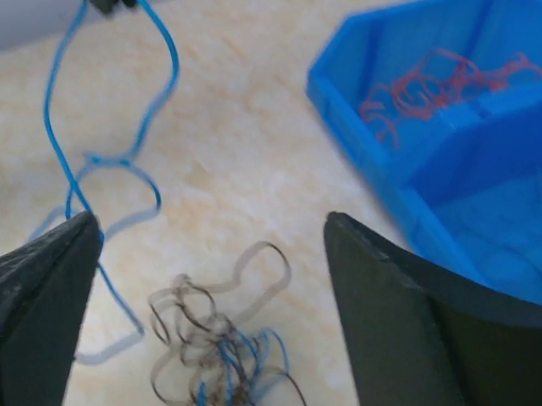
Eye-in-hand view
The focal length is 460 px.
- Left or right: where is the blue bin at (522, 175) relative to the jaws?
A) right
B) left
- A
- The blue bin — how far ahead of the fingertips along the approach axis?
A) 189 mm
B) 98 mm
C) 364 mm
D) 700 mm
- A
